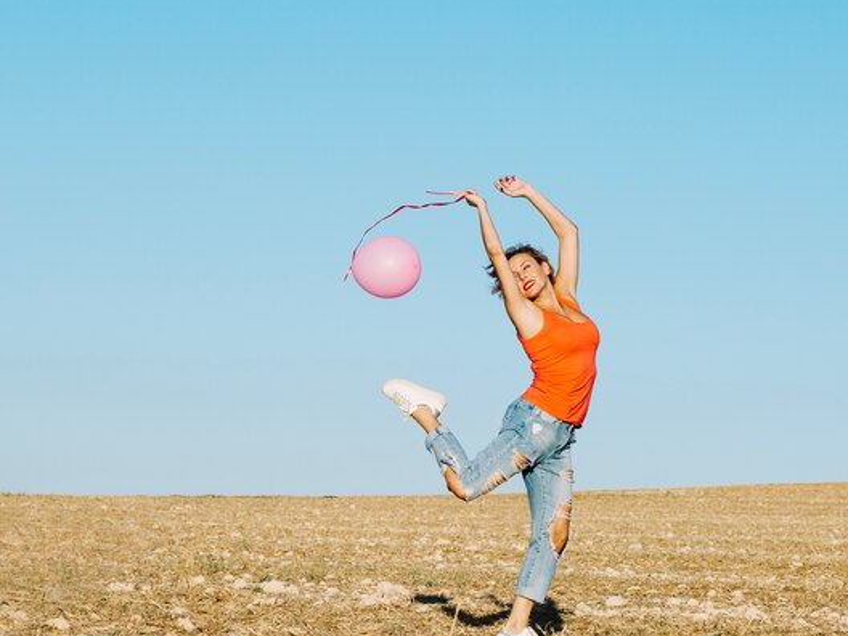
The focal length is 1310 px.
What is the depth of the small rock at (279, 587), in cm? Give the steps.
Opposite edges: (259, 587), (298, 589)
Real size ≈ 31.7 cm
Size in the image = √((298 - 259)² + (589 - 587)²) = 39 px
Depth = focal length × real size / size in the image = 1310 × 31.7 / 39 = 1064.8 cm
